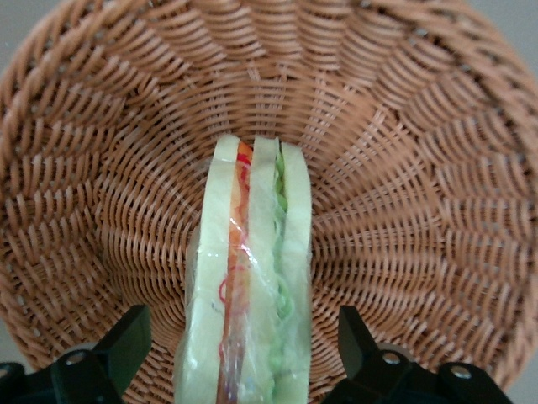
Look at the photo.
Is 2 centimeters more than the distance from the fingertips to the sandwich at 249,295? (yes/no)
No.

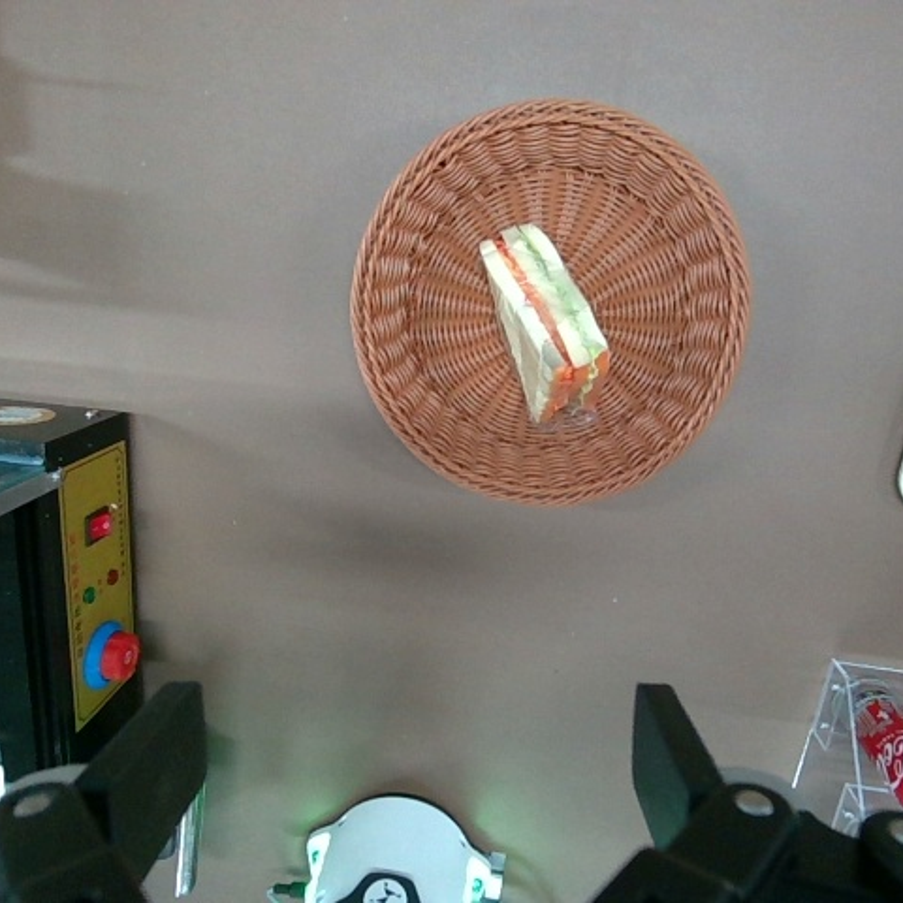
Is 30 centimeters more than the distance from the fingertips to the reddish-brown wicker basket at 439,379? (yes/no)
No.

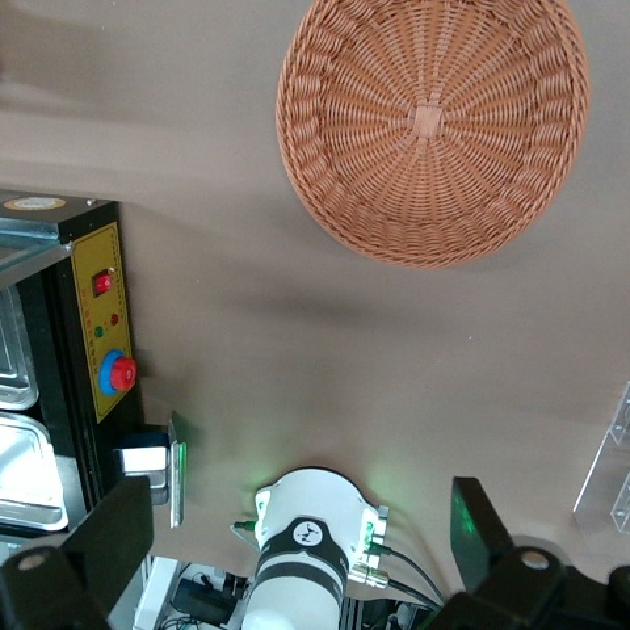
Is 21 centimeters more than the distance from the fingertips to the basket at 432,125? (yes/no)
No.

